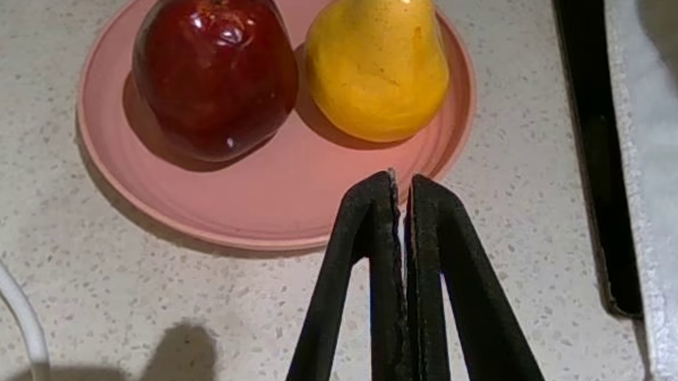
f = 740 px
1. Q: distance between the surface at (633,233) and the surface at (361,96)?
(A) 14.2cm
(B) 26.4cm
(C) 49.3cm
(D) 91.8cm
A
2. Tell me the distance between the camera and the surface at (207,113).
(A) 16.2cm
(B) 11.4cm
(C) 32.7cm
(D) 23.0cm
C
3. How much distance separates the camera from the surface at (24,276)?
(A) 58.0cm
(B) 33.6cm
B
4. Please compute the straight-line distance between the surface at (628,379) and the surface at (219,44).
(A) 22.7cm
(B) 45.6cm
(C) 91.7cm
A
